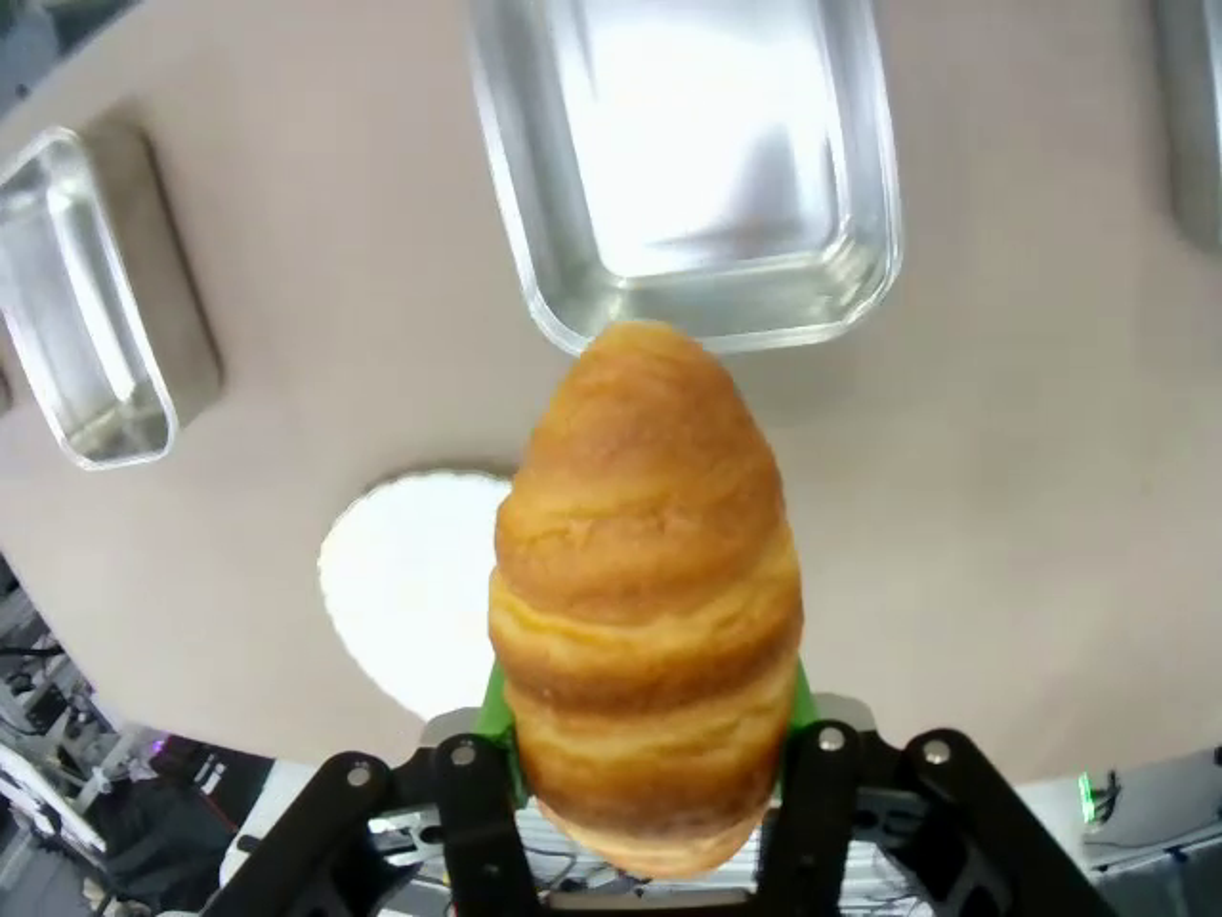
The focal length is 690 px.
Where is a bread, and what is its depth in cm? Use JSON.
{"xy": [648, 575], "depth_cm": 9.2}
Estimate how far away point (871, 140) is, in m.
0.20
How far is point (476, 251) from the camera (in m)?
0.29
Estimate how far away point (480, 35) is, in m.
0.19
